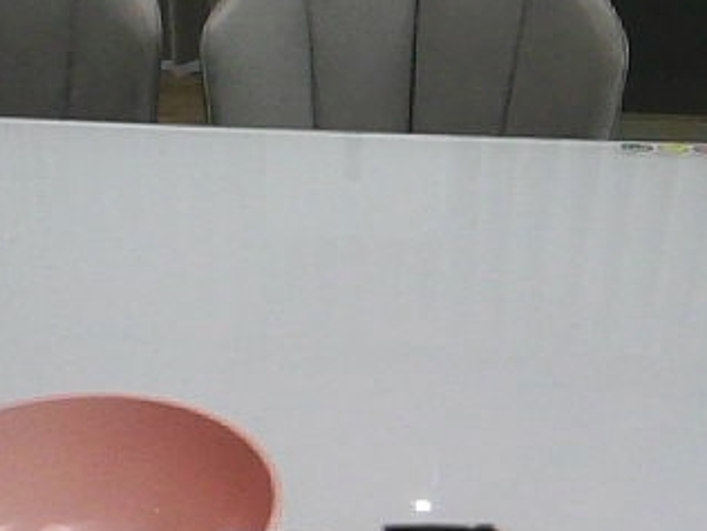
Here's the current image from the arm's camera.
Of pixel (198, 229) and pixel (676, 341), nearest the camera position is pixel (676, 341).
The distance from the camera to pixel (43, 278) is 63.4 cm.
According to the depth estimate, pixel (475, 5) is 127.6 cm from the camera.
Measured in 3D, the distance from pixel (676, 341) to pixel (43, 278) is 35.5 cm.
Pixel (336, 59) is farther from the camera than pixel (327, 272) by 64.3 cm.
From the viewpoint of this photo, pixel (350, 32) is 129.7 cm away.
